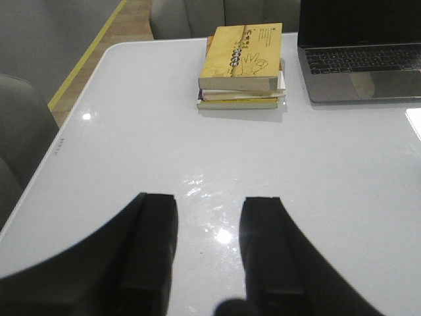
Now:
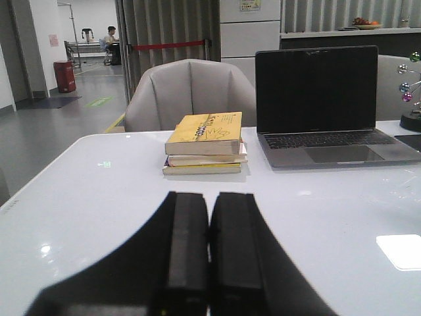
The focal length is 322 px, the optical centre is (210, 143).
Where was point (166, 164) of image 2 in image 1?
[199, 97]
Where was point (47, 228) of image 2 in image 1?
[96, 174]
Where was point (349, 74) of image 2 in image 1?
out of view
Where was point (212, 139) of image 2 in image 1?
[248, 74]
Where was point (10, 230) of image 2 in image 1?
[65, 176]
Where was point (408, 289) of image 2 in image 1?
out of view
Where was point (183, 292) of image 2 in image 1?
on the gripper
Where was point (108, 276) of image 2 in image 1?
on the gripper
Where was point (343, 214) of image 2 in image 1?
[380, 172]
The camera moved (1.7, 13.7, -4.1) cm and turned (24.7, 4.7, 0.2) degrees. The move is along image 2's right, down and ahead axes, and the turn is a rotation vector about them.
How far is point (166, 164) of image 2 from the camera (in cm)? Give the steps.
Same point in image 1: (199, 97)
Lens distortion: small
Without the rotation = (199, 97) rotated by (-24.7, -4.7, -0.2) degrees = (171, 239)
Parallax in y = 239 - 164 = 75 px
Pixels from centre = 239 - 143 = 96 px
Depth = (focal length × move down - pixels from centre × move ahead) / parallax = (322 × 13.7 - 96 × (-4.1)) / 75 = (4411.4 - (-393.6)) / 75 = 4805 / 75 = 64.1 cm
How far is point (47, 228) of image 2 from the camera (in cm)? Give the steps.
Same point in image 1: (96, 174)
Lens distortion: small
Without the rotation = (96, 174) rotated by (-24.7, -4.7, -0.2) degrees = (45, 335)
Parallax in y = 335 - 228 = 107 px
Pixels from centre = 335 - 143 = 192 px
Depth = (focal length × move down - pixels from centre × move ahead) / parallax = (322 × 13.7 - 192 × (-4.1)) / 107 = (4411.4 - (-787.2)) / 107 = 5198.6 / 107 = 48.6 cm
